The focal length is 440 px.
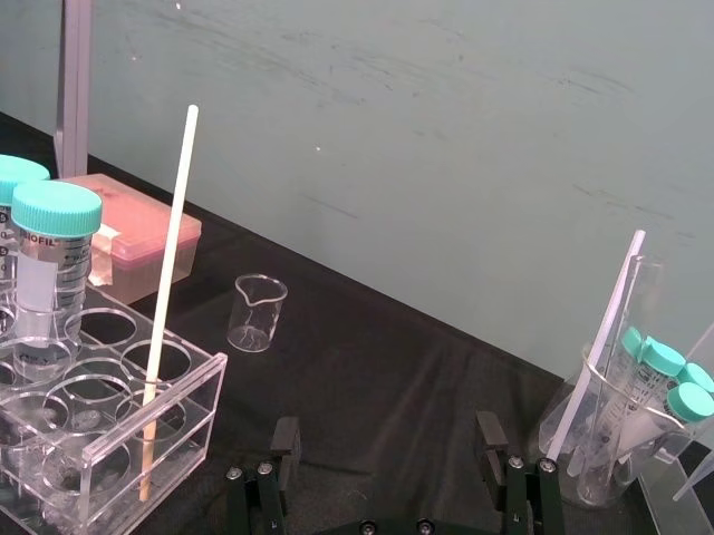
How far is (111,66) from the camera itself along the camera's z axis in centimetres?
84.1

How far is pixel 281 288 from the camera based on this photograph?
343 millimetres

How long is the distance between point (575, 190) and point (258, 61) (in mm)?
554

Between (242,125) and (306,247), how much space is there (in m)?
0.249

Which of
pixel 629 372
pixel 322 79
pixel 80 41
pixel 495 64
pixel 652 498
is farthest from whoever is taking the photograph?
pixel 322 79

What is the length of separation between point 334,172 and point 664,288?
54.9 centimetres

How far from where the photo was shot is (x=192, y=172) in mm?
862

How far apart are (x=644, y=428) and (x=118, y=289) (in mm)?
376

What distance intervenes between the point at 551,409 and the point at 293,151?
604 mm

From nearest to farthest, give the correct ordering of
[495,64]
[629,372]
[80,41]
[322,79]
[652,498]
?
[629,372] < [652,498] < [80,41] < [495,64] < [322,79]

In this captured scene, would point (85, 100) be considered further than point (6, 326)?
Yes

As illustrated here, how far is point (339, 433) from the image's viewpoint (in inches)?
11.79

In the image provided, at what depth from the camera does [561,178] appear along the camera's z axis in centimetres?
64.9

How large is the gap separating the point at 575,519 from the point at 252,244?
394 mm

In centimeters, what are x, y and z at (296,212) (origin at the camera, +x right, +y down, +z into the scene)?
(-12.1, -11.6, 81.5)

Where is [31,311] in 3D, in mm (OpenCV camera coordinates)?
(-154, 17, 204)

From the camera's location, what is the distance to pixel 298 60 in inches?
28.33

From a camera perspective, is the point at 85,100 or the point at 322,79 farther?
the point at 322,79

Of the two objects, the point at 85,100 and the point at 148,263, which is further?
the point at 85,100

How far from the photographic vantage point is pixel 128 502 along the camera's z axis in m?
0.206

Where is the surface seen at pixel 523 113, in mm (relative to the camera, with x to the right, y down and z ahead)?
(237, -236, 638)

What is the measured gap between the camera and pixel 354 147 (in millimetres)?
738

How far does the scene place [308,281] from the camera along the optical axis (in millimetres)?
466
